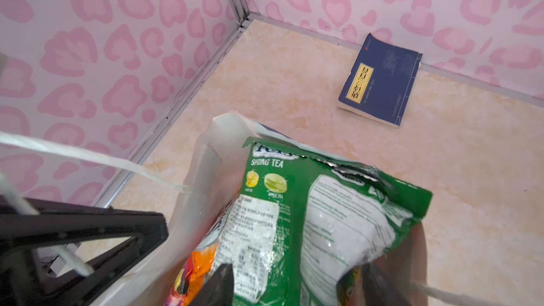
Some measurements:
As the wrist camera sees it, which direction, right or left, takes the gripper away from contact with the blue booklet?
left
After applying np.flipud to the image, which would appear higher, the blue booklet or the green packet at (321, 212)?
the green packet
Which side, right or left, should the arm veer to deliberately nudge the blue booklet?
right
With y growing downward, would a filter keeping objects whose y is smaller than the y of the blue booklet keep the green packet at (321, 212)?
no
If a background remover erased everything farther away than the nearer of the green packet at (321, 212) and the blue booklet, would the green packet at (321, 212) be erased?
no
